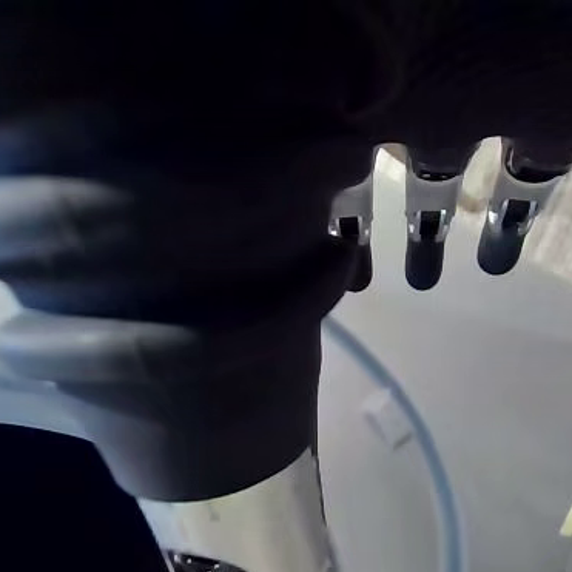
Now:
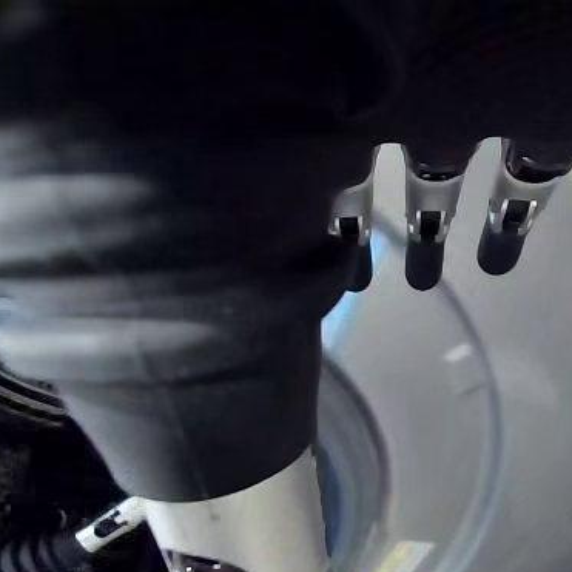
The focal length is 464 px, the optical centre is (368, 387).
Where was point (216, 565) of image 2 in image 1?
on the gripper
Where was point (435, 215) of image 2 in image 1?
on the gripper
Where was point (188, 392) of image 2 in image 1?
on the gripper
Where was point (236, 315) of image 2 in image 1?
on the gripper
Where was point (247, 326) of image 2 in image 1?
on the gripper
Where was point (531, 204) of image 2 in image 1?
on the gripper
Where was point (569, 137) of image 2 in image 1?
on the gripper
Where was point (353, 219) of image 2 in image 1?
on the gripper
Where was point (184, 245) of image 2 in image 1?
on the gripper
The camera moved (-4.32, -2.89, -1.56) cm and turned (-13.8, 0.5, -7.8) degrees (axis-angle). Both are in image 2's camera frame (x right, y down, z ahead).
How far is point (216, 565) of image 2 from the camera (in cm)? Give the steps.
Match in image 1: it moves with the camera, so can't triangulate
Depth by eye ≈ 8.5 cm
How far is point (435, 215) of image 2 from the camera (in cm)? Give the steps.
Match in image 1: it moves with the camera, so can't triangulate
Depth by eye ≈ 15.0 cm
